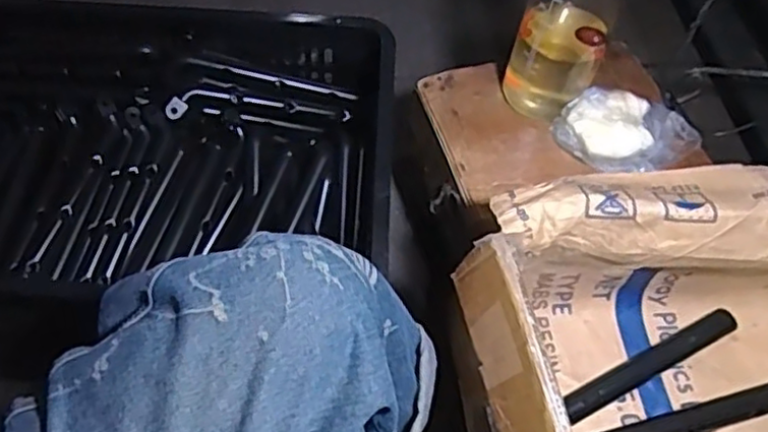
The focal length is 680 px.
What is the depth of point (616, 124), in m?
0.702
